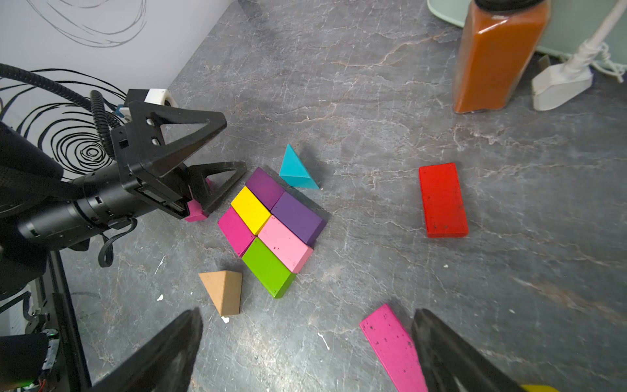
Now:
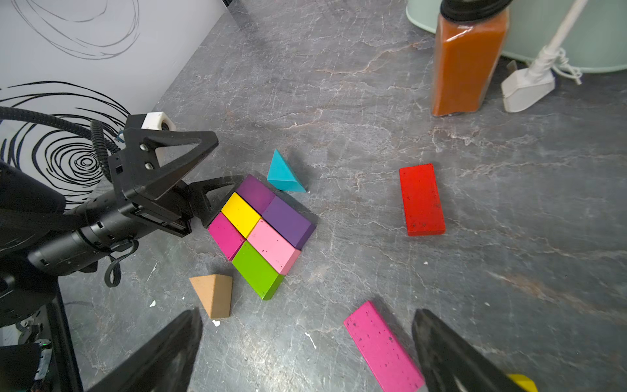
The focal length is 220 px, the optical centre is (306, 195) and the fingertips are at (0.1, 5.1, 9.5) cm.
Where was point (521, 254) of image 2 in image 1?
[549, 261]
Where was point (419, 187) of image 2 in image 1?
[440, 187]
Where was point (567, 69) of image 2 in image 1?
[609, 66]
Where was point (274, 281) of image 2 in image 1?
[286, 279]
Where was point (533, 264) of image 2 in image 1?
[563, 271]
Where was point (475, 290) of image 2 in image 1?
[499, 296]
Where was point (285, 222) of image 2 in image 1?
[296, 219]
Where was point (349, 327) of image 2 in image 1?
[365, 330]
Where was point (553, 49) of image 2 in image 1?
[595, 43]
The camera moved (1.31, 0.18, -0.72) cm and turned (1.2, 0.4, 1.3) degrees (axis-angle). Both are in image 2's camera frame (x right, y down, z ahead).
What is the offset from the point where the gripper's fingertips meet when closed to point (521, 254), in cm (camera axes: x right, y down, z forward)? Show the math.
Match in image 1: (549, 261)
Lens distortion: small
Without the rotation = (549, 261) rotated by (-1.2, -0.4, -1.3) degrees = (549, 260)
Parallax in x = 549 − 521 = 28 px
Pixels from centre = 549 − 306 = 243 px
Depth = (focal length × move right − pixels from centre × move ahead) ÷ parallax = (220 × 1.31 − 243 × (-0.72)) ÷ 28 = (288.2 − (-174.96)) ÷ 28 = 463.16 ÷ 28 = 16.5 cm
Right of the camera ≈ 16.2 cm
Down from the camera ≈ 4.2 cm
From the fingertips = (right, down, depth) − fingertips = (16.2, 4.2, 16.5) − (0.1, 5.1, 9.5) = (16.1, -0.9, 7.0) cm
Between the fingers? no
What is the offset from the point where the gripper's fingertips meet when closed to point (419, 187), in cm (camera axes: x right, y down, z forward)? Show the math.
Match in image 1: (440, 187)
Lens distortion: small
Without the rotation = (440, 187) rotated by (-1.2, -0.4, -1.3) degrees = (438, 189)
Parallax in x = 438 − 419 = 19 px
Pixels from centre = 438 − 306 = 132 px
Depth = (focal length × move right − pixels from centre × move ahead) ÷ parallax = (220 × 1.31 − 132 × (-0.72)) ÷ 19 = (288.2 − (-95.04)) ÷ 19 = 383.24 ÷ 19 = 20.2 cm
Right of the camera = (x − centre x) × depth ÷ focal length = (419 − 306) × 20.2 ÷ 220 = 10.4 cm
Down from the camera = (y − centre y) × depth ÷ focal length = (187 − 195) × 20.2 ÷ 220 = -0.7 cm
From the fingertips = (right, down, depth) − fingertips = (10.4, -0.7, 20.2) − (0.1, 5.1, 9.5) = (10.3, -5.8, 10.7) cm
Between the fingers? no
